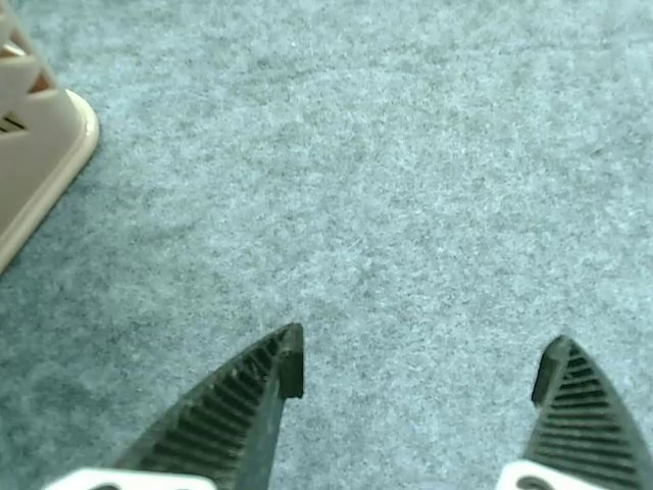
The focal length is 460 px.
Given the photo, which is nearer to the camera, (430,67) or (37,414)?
(37,414)

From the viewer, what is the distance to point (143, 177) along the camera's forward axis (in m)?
0.173

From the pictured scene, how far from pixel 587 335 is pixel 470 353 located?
0.045m

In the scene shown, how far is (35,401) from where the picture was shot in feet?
0.482

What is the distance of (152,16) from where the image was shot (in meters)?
0.195

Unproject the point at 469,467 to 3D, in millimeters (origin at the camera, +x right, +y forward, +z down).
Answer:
(43, 153, 74)

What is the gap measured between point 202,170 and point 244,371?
3.76 inches

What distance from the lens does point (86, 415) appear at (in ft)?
0.483

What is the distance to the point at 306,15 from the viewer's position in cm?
20.2

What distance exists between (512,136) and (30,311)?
0.193 meters

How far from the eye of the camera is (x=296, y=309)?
16.4 cm

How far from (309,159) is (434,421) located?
106 mm

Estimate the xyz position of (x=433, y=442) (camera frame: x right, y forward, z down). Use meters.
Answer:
(0.031, 0.155, 0.066)

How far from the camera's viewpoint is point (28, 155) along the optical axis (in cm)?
14.8

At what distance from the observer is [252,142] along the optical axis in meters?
0.181

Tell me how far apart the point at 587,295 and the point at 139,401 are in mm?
164

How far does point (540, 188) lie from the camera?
18.8cm

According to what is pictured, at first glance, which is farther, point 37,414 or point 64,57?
point 64,57

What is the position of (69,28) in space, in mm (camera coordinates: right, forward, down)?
(-111, 189, -89)

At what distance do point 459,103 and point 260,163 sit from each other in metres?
0.088
